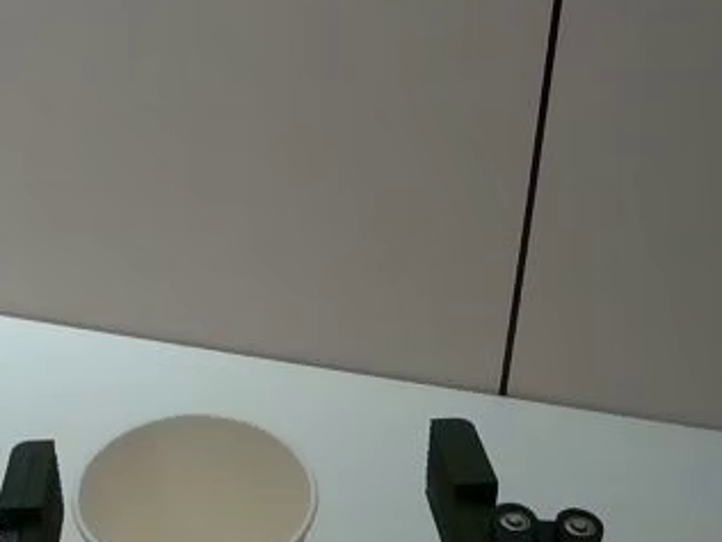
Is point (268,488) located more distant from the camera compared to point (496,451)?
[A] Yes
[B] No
[B]
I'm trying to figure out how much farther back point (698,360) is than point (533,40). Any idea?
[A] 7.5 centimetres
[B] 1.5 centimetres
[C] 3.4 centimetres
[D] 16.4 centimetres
[A]
